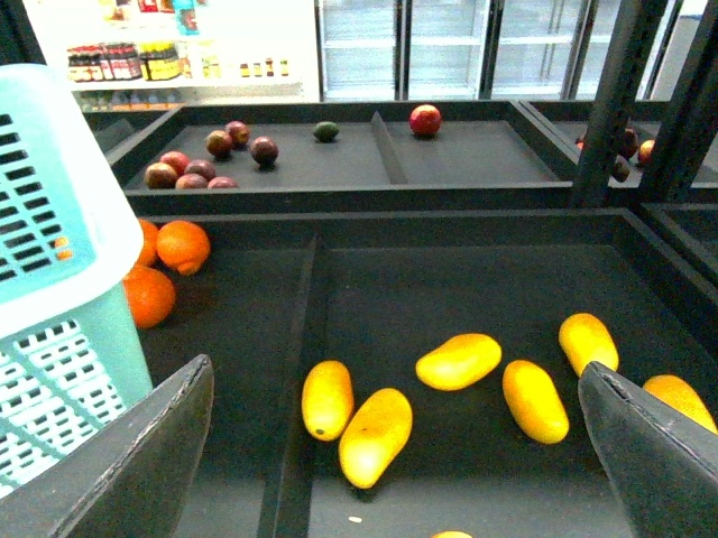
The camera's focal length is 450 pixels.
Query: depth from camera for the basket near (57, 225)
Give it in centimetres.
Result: 42.2 cm
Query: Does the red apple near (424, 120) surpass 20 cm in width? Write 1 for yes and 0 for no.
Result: 0
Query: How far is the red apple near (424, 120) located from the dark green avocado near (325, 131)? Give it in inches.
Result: 12.5 in
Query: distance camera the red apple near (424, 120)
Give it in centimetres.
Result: 142.0 cm
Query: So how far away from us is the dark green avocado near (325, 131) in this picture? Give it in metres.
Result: 1.428 m
